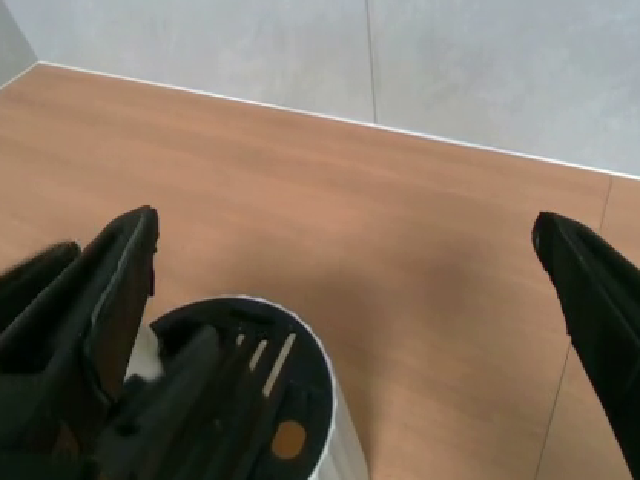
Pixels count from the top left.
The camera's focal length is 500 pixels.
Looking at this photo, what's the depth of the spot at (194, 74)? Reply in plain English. The distance from the camera to the spot at (194, 74) is 80.8 centimetres.
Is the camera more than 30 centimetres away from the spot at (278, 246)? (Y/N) Y
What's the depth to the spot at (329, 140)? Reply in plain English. Looking through the camera, the spot at (329, 140) is about 71.4 centimetres away.
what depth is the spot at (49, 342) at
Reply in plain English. Seen from the camera, the spot at (49, 342) lies at a depth of 8.7 centimetres.
